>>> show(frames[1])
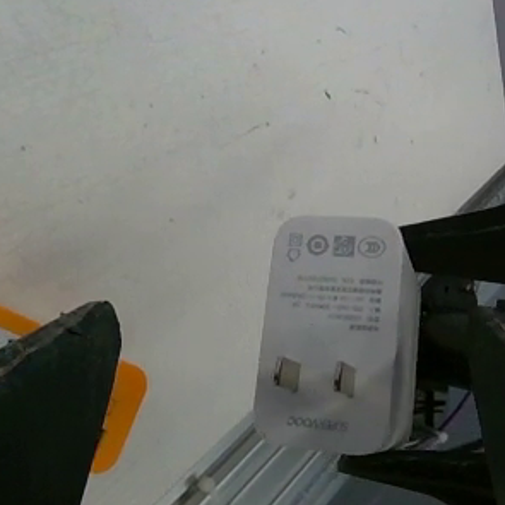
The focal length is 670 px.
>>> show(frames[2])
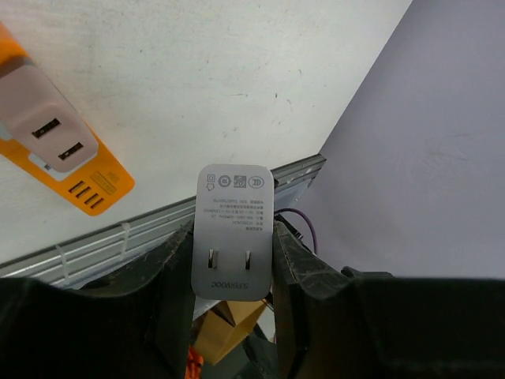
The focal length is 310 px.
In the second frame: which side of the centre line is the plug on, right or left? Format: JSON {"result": "left"}
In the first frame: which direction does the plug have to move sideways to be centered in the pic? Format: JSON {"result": "left"}
